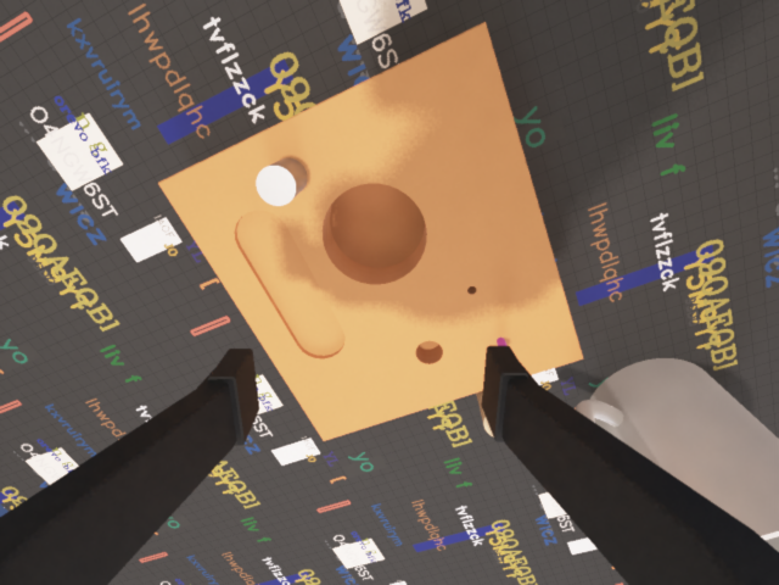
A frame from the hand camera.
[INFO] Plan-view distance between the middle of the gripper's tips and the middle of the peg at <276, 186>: 6 centimeters
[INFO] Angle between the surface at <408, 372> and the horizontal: 0 degrees
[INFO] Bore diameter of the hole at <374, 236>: 5 centimeters
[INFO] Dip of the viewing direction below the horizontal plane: 65 degrees
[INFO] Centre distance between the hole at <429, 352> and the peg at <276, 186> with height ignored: 11 centimeters
